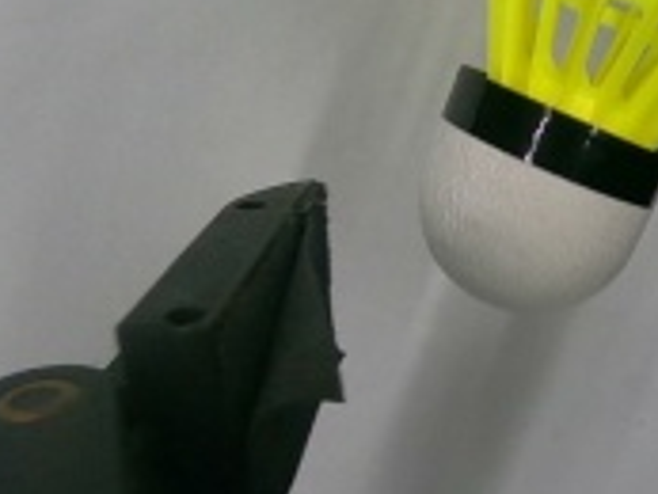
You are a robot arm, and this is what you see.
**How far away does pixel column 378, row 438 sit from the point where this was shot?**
About 15.2 centimetres from the camera.

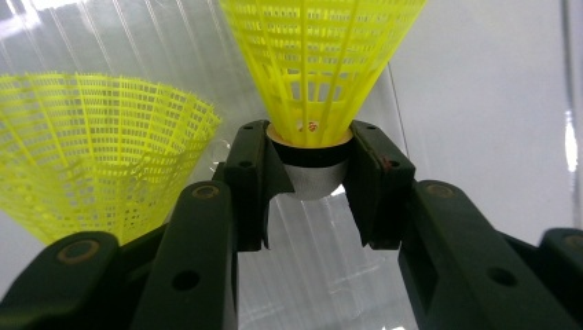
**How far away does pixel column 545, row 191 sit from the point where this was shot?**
About 14.9 centimetres from the camera.

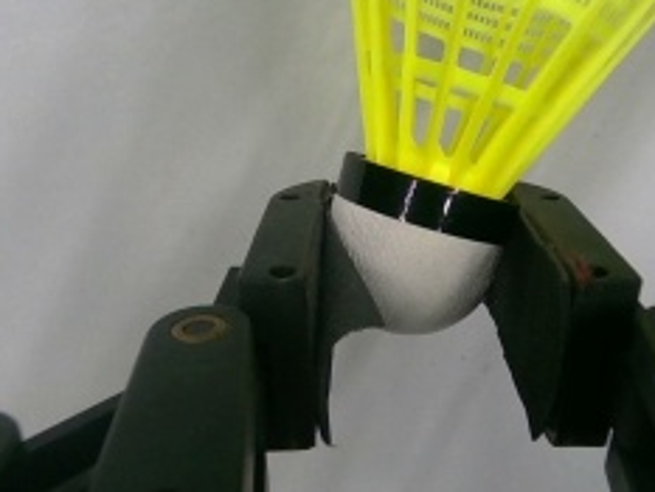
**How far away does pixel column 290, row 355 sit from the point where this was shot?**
About 7.9 centimetres from the camera.

